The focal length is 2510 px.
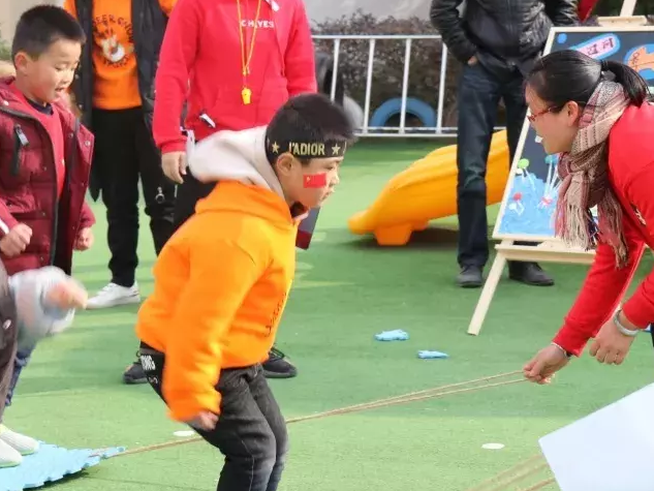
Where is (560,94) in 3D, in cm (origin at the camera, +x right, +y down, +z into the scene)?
(65, -42, 702)

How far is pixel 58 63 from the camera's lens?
882cm

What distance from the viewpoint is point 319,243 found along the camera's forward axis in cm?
1729

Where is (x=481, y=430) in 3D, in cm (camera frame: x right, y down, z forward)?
(58, 69, 938)

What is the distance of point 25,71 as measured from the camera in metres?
8.89

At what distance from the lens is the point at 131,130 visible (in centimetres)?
1295

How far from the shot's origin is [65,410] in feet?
33.1

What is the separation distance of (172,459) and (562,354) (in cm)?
218

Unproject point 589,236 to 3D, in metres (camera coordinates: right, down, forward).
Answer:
(0.75, -0.03, 7.18)

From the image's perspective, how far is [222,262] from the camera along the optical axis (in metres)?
6.29

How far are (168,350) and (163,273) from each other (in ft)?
0.96

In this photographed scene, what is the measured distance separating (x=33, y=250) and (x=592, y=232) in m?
2.54

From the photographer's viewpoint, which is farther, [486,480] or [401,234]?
[401,234]

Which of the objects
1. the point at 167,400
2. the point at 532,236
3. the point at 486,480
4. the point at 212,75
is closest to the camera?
the point at 167,400

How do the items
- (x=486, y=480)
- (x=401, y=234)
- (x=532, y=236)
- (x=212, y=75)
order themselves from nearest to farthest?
(x=486, y=480)
(x=212, y=75)
(x=532, y=236)
(x=401, y=234)

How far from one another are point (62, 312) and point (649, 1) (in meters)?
24.7

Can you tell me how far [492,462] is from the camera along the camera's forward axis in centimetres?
867

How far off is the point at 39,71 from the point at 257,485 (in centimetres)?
259

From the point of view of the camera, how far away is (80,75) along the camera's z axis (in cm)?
1310

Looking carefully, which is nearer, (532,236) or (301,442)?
(301,442)

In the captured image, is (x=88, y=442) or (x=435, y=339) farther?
(x=435, y=339)

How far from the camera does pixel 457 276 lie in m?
14.8

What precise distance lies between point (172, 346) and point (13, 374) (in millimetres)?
2652
